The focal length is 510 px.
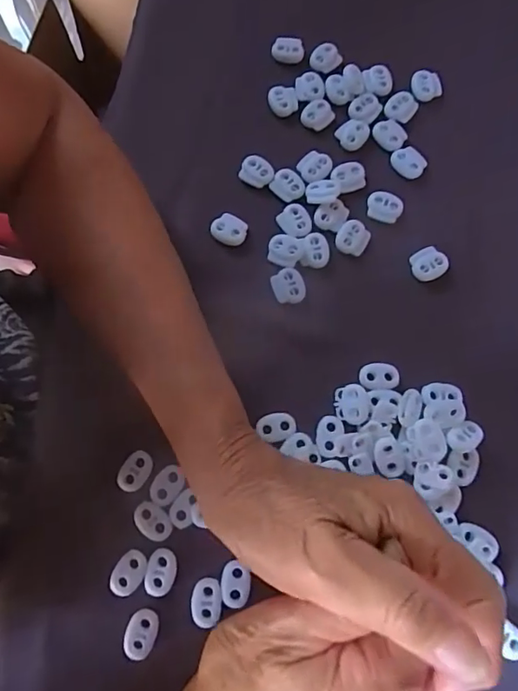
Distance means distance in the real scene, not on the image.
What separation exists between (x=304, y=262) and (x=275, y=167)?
0.07 metres

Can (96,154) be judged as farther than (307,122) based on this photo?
No

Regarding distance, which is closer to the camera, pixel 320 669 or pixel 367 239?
pixel 320 669

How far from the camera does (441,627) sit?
0.18m

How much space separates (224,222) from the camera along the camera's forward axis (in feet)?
1.05

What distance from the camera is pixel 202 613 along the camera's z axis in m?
0.27

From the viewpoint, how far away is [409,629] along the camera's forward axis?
0.588 feet

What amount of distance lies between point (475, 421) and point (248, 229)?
0.17 meters

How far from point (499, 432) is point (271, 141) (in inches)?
9.10

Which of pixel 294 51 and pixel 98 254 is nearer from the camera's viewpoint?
pixel 98 254

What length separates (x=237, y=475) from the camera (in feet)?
0.71

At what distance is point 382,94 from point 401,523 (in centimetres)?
28.4

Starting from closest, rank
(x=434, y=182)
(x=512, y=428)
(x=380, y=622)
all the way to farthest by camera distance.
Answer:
(x=380, y=622) → (x=512, y=428) → (x=434, y=182)

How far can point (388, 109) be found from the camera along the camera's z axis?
0.34 meters

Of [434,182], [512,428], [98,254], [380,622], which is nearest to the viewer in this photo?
[380,622]

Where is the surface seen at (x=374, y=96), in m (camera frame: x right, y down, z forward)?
(0.078, -0.169, 0.343)

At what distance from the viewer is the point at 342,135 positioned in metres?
0.34

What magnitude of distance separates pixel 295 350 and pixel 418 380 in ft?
0.23

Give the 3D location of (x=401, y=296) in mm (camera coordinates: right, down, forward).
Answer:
(87, -30, 315)

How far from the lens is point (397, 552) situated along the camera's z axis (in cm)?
19.8

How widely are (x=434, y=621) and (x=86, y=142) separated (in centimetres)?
26.2

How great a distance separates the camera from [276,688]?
7.73 inches

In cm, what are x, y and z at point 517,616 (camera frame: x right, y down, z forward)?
(13.3, 13.9, 28.1)
